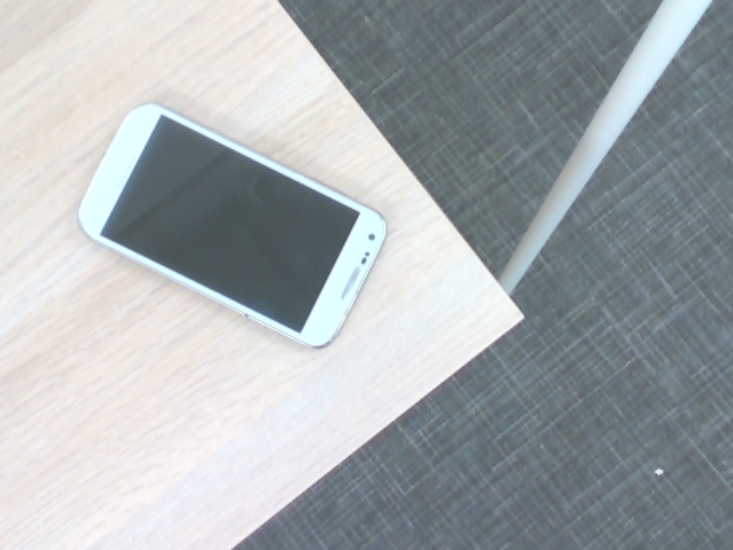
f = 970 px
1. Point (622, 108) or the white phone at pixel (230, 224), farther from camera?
point (622, 108)
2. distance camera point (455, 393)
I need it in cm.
114.5 centimeters
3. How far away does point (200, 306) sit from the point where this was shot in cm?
44.2 centimeters
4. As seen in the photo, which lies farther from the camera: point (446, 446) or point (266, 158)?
point (446, 446)
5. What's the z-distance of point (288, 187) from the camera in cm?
43.4 centimeters
